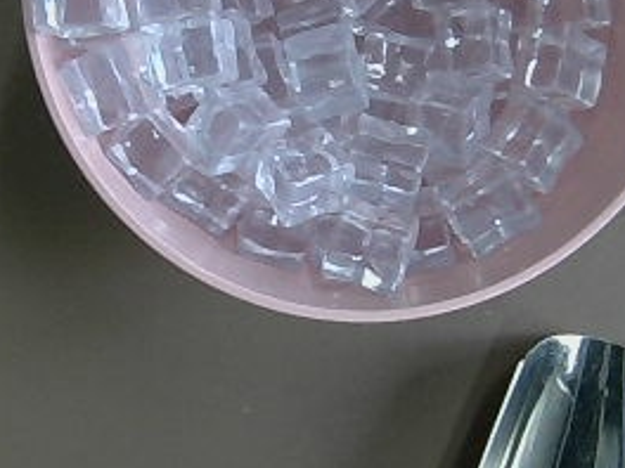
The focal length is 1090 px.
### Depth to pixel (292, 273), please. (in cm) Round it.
35

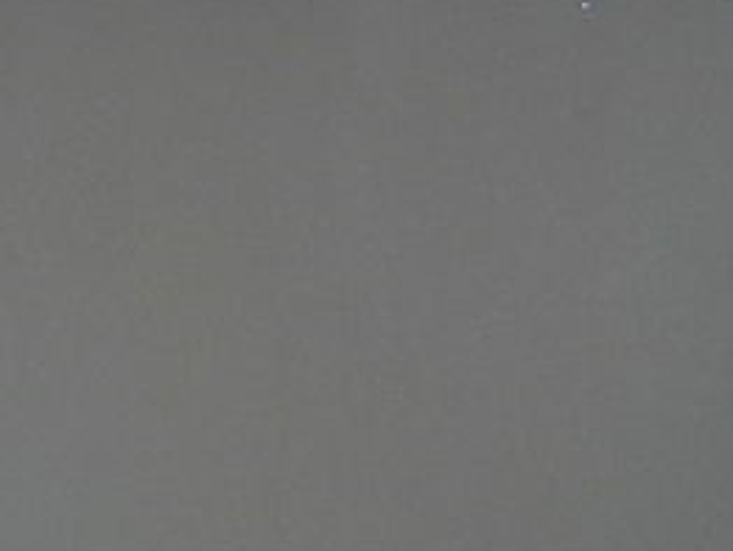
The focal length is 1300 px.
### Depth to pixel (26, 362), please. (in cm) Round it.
33

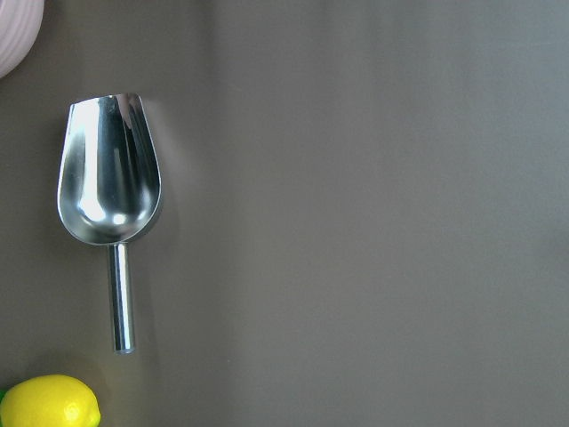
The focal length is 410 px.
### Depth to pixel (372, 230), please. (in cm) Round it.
39

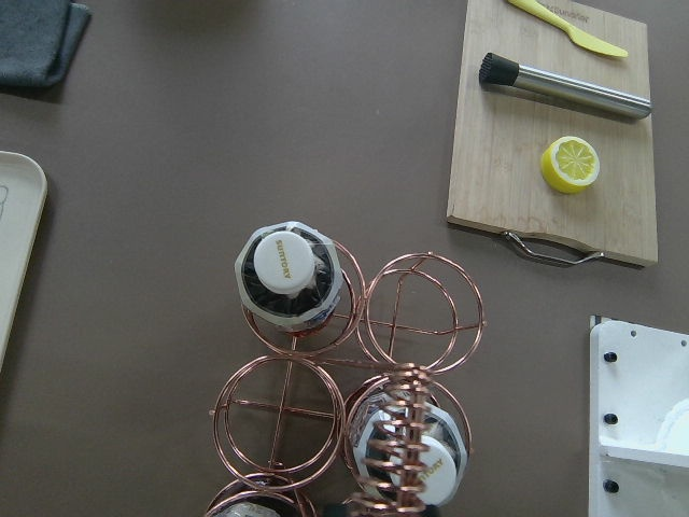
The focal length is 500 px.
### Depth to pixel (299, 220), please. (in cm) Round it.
50

